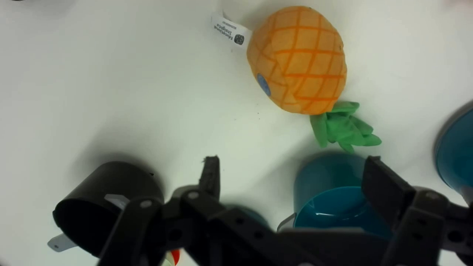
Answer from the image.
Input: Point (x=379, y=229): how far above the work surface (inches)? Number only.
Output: 1.9
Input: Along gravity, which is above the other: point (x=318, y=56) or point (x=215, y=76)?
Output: point (x=318, y=56)
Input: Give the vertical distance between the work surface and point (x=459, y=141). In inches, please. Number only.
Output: 0.9
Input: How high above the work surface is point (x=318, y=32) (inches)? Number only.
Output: 3.1
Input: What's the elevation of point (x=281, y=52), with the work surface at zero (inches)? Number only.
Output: 3.6
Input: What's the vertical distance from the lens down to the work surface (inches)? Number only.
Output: 12.3
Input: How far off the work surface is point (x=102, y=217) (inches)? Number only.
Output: 2.8
